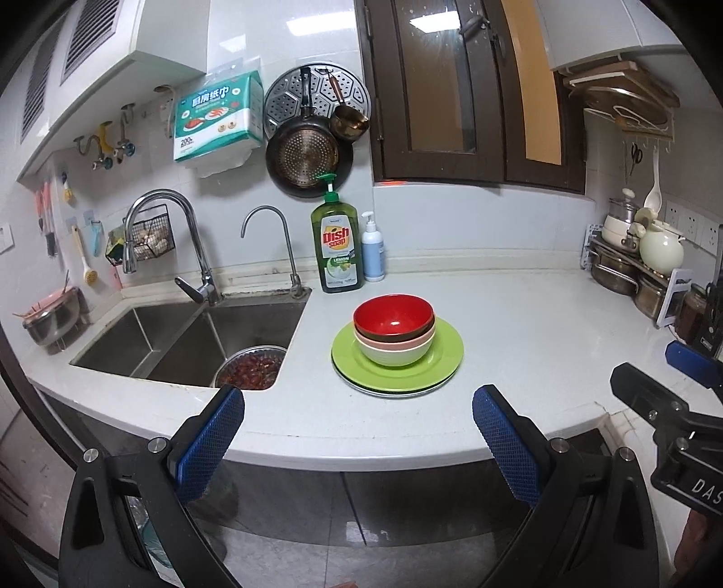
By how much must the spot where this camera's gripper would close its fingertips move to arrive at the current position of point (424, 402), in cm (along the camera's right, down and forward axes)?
(9.5, 10.1, 24.2)

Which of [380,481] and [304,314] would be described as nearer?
[380,481]

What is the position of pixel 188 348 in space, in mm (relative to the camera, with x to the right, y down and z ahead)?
(-461, 112, 646)

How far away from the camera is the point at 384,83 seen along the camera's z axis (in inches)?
22.97

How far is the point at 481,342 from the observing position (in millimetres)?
478

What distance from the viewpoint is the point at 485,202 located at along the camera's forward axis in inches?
26.95

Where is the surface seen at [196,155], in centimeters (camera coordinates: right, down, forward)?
(-39.8, -37.5, 52.5)

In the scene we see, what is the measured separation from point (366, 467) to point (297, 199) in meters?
0.659

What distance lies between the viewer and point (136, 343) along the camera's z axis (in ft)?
2.674

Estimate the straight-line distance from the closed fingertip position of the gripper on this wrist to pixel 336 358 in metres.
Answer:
0.317

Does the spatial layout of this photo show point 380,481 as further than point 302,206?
No

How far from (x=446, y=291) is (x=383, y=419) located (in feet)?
1.353

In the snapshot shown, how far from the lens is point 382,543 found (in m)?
0.607

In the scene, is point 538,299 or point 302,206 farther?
point 302,206

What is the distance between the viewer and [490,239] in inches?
28.99

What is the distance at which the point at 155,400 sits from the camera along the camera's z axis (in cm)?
39.3

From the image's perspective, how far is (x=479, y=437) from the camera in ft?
1.002

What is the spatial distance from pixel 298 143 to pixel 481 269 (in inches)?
24.43

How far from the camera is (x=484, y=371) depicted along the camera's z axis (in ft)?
1.346

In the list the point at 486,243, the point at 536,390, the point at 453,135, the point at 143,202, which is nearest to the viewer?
the point at 536,390

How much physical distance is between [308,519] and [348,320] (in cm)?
47.3

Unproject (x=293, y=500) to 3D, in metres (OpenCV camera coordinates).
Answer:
(-0.120, 0.358, 0.415)

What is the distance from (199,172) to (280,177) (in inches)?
9.36

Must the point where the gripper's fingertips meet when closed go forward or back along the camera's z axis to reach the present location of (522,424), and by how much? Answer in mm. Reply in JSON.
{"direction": "back", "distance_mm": 56}

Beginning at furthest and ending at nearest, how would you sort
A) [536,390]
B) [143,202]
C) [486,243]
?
1. [486,243]
2. [143,202]
3. [536,390]

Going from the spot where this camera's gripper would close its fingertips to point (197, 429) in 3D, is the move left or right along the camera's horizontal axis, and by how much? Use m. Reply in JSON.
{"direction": "left", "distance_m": 0.052}

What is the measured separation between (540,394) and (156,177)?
114.2 centimetres
